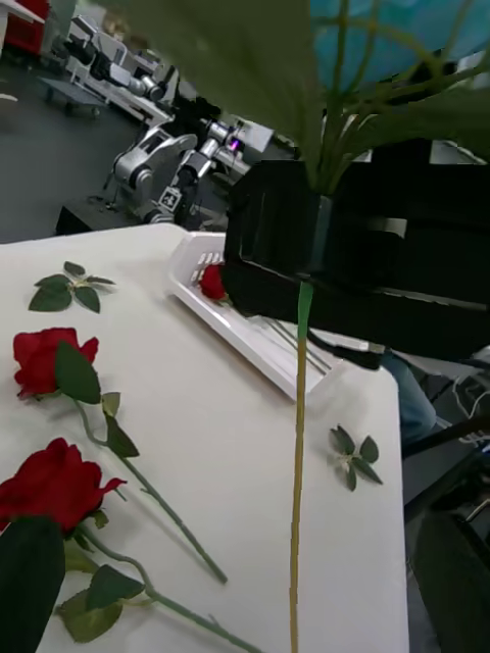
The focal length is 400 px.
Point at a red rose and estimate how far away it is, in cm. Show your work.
Pixel: (58, 482)
Endpoints: (22, 463), (78, 523)
Size in the image = √((78 − 22)² + (523 − 463)²) = 82 px
Physical size ≈ 6.3 cm
Depth = focal length × physical size ÷ size in the image = 400 × 6.3 ÷ 82 = 30.7 cm
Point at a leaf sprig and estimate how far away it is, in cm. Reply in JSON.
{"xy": [53, 293], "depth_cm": 56.9}
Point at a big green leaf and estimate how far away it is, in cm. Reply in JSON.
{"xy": [71, 372], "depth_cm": 38.9}
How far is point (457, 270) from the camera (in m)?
0.133
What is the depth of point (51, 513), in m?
0.284
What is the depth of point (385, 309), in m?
0.150
